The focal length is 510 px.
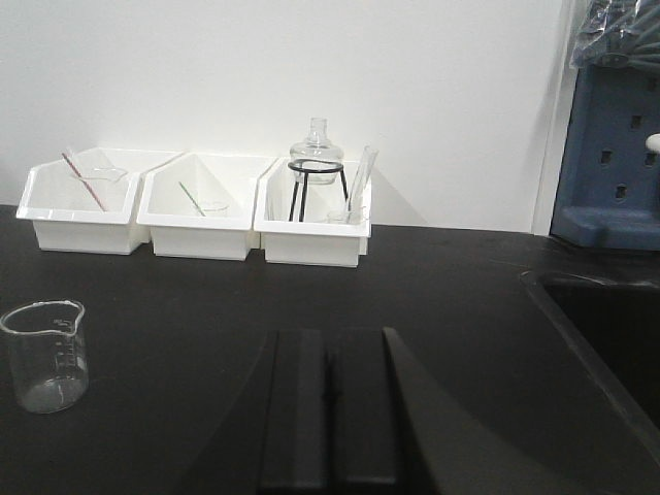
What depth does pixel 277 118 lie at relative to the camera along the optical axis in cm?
91.1

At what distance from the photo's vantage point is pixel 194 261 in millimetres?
732

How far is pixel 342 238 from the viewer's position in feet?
2.390

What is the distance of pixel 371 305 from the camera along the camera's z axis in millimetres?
625

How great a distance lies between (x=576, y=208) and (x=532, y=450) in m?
0.645

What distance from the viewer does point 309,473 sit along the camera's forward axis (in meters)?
0.071

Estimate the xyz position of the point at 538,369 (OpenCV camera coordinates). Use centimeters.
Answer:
(20.7, 13.7, 50.6)

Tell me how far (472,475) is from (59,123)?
0.993 m

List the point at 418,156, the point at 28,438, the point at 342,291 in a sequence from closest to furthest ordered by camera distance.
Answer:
the point at 28,438 → the point at 342,291 → the point at 418,156

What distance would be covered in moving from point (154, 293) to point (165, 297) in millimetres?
20

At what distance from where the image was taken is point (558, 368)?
0.509 m

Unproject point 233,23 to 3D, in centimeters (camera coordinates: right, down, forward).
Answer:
(-15.8, -34.7, 85.7)

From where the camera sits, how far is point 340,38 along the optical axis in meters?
0.868

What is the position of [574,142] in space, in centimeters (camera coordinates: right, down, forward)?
(43.2, -15.4, 90.2)

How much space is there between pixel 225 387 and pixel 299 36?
624mm

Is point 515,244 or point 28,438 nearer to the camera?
point 28,438

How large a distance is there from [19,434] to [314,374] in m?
0.390

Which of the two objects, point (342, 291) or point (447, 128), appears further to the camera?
point (447, 128)

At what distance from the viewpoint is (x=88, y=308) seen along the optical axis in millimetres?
582

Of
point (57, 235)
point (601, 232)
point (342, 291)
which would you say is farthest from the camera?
point (601, 232)

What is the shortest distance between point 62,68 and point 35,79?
5.1 centimetres

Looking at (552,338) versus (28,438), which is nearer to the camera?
(28,438)

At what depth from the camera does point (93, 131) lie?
0.909 metres
